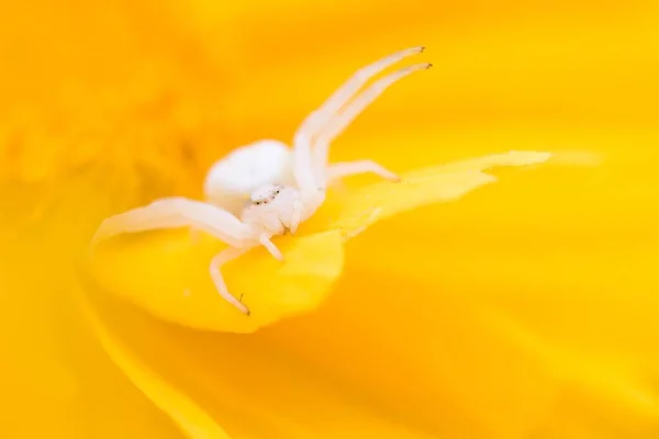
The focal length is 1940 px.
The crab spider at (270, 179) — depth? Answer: 8.8 centimeters
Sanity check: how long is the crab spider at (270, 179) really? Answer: 1.7 centimeters
